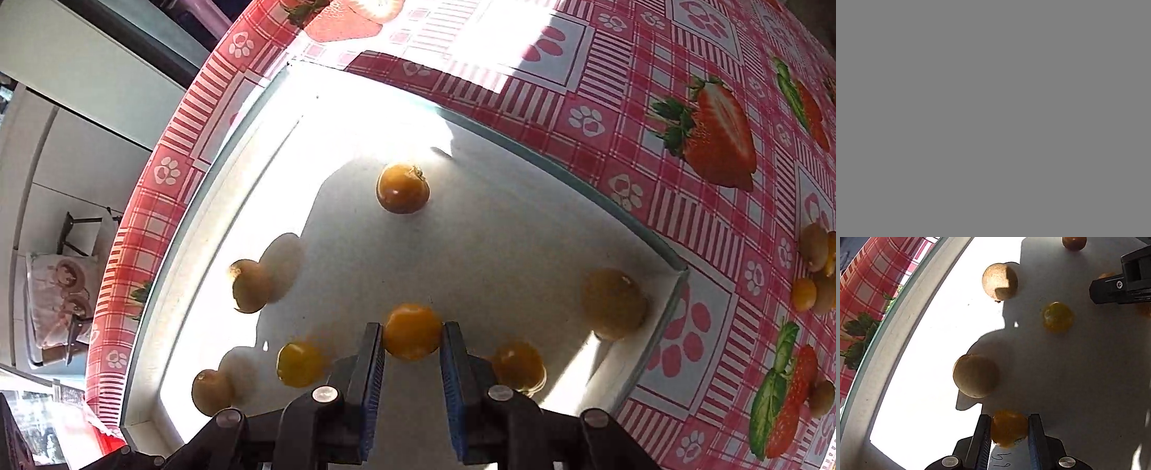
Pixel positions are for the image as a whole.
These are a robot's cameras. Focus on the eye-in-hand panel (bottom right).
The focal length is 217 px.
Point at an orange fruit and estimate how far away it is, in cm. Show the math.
Pixel: (1009, 428)
Opposite edges: (1006, 448), (1011, 411)
Apparent span = √((1011 − 1006)² + (448 − 411)²) = 37 px
True span ≈ 2.1 cm
Distance from the camera = focal length × true span / apparent span = 217 × 2.1 / 37 = 12.3 cm
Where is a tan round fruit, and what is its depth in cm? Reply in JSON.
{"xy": [975, 380], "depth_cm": 11.6}
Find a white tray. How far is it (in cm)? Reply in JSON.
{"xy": [923, 290], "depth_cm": 13.8}
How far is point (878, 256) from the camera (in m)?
0.124
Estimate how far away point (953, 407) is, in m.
0.131
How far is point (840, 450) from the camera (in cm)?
9.1
